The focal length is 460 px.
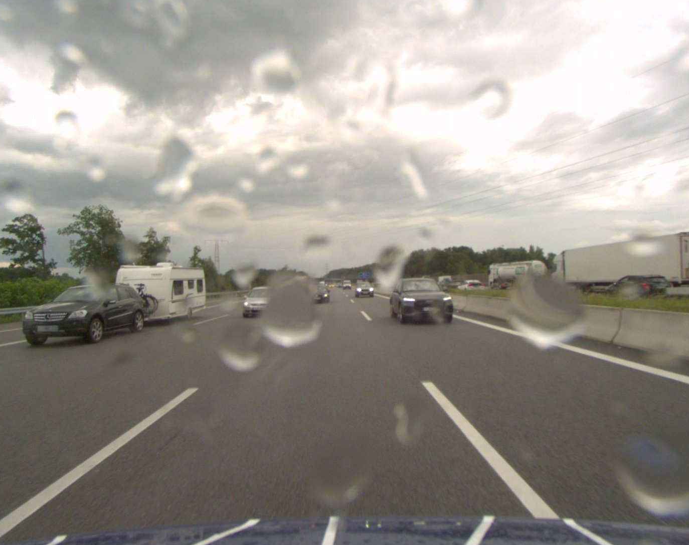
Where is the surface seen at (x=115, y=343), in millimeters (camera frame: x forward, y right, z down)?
(13955, -7140, 2199)

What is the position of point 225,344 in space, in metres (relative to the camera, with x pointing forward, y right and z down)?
(12.70, -3.35, 2.04)

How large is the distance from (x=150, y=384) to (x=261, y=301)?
1436 cm

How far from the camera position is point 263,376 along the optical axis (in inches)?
325

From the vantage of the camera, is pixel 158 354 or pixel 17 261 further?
pixel 17 261

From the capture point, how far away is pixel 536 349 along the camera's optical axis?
1064cm

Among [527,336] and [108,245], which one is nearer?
[527,336]

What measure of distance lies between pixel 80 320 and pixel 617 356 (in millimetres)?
13478

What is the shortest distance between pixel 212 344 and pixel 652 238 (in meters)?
28.7

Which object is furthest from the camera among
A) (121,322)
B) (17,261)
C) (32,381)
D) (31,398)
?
(17,261)

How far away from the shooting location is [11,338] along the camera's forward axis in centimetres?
1590

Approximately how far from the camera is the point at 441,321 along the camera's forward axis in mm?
17791

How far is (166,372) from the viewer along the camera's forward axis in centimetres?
888

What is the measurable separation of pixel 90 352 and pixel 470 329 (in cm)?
1137

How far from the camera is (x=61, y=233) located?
6185cm

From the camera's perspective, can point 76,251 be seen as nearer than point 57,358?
No

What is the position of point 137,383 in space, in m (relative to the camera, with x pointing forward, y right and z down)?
(7.86, -3.64, 1.95)

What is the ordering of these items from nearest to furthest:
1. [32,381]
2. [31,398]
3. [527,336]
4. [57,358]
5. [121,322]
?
[31,398]
[32,381]
[57,358]
[527,336]
[121,322]

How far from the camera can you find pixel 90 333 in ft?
42.0

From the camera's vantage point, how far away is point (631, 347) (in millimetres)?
9590

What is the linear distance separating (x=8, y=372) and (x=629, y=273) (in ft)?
114

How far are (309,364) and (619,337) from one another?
6.85 m

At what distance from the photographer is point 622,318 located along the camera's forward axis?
10160 mm
